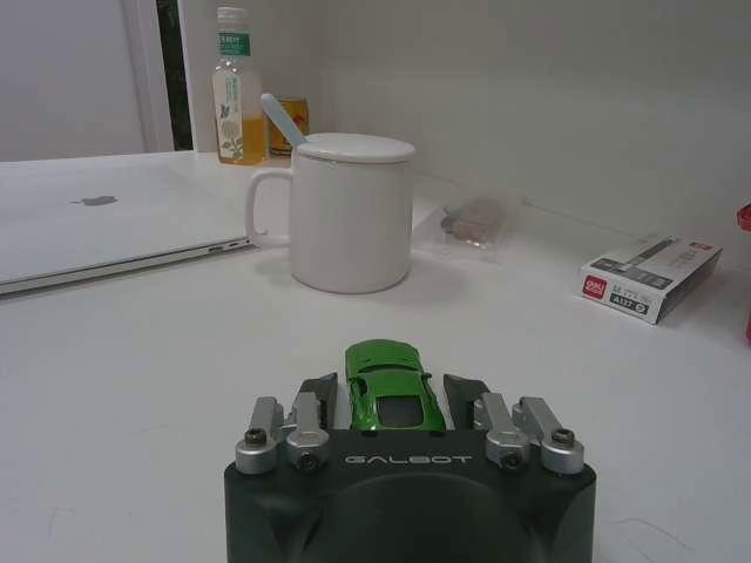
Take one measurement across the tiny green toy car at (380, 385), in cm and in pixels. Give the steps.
Real size ≈ 3.6 cm
Edges: (349, 385), (430, 385)
Size in the image = 430 − 349 = 81 px
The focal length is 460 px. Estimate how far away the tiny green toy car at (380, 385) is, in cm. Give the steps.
Distance = focal length × real size / size in the image = 460 × 3.6 / 81 = 20.4 cm
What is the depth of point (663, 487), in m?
0.184
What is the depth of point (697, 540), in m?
0.164
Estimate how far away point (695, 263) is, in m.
0.347
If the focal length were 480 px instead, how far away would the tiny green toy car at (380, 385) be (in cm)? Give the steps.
Distance = focal length × real size / size in the image = 480 × 3.6 / 81 = 21.3 cm
